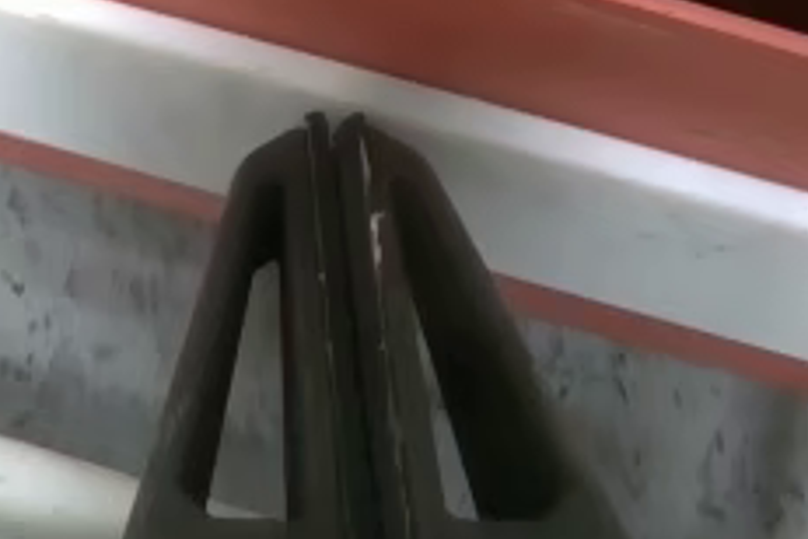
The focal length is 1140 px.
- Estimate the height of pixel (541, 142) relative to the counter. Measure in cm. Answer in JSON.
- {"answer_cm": 5.8}
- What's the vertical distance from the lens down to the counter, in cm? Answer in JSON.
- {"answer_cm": 15.8}
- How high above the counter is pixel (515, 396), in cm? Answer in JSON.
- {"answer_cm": 7.3}
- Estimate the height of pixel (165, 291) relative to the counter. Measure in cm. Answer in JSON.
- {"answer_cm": 0.0}
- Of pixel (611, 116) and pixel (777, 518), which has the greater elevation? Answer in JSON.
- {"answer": "pixel (611, 116)"}
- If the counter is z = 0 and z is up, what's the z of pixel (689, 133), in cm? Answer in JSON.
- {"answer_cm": 6.3}
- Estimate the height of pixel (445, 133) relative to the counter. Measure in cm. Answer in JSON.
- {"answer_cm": 5.7}
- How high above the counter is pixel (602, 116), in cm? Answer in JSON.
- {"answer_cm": 6.2}
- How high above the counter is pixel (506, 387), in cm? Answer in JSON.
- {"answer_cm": 7.2}
